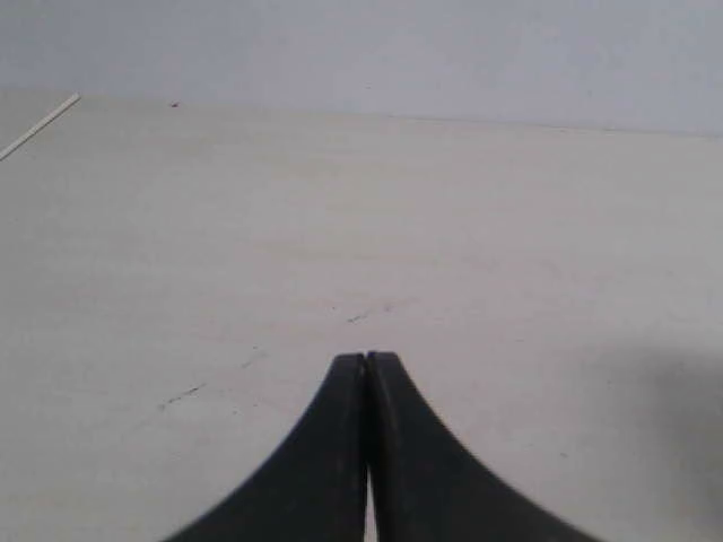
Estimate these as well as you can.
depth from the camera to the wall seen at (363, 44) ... 61 cm
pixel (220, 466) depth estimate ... 29 cm
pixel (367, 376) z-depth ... 10 cm
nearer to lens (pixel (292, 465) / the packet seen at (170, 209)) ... not visible
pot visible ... no
